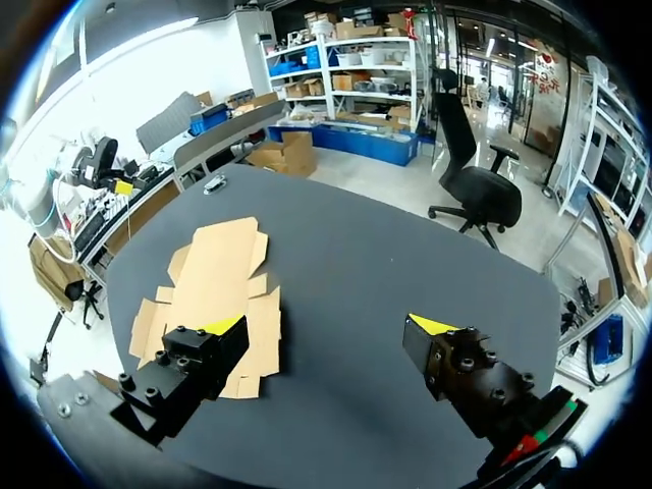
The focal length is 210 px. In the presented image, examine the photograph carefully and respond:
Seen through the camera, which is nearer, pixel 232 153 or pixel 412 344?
pixel 412 344

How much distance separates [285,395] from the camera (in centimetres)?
23.7

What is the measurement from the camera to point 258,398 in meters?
0.234

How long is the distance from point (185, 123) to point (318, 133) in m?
1.818

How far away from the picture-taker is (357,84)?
2006 millimetres

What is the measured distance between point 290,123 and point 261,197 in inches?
99.92

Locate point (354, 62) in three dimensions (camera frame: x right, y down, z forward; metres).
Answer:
(0.303, -2.148, 1.840)

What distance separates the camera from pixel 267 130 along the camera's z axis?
230.6cm

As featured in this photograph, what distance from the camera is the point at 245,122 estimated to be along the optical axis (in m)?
1.776

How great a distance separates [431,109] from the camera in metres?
1.869

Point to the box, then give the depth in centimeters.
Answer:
[216,273], 40.0 centimeters

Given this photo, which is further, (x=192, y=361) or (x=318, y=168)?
(x=318, y=168)

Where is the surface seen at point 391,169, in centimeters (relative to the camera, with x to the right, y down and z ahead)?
(64.4, -76.4, 202.3)

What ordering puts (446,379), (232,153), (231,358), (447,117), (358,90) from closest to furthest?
(446,379), (231,358), (447,117), (358,90), (232,153)

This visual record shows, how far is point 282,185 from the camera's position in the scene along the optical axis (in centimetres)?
59.4

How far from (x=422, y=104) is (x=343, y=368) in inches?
101.32

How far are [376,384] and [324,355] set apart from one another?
0.279ft

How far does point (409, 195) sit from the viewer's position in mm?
1713
